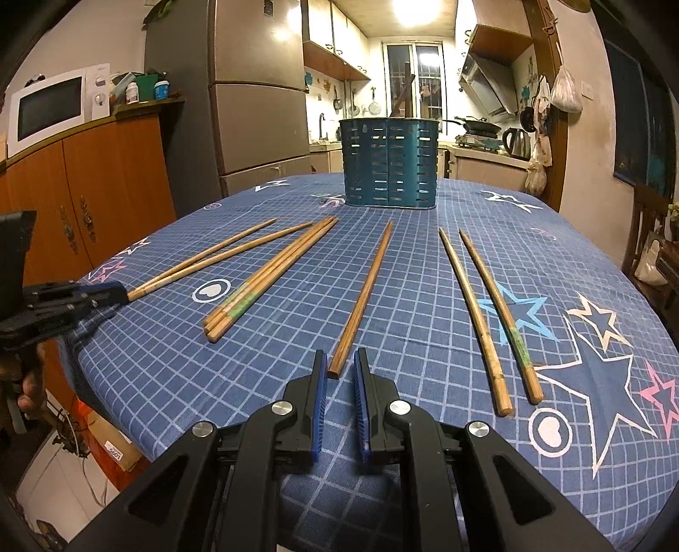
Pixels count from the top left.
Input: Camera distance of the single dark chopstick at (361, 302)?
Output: 17.3 cm.
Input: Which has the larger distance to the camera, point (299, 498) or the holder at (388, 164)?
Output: The holder at (388, 164).
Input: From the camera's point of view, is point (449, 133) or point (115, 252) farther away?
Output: Point (449, 133).
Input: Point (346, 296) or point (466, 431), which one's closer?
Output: Point (466, 431).
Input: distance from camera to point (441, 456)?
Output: 5.6 cm.
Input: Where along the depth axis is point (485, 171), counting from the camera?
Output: 122.4 cm.
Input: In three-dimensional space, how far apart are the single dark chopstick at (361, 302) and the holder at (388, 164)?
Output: 26.3 cm.
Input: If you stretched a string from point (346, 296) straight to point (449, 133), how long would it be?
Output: 346.4 cm.
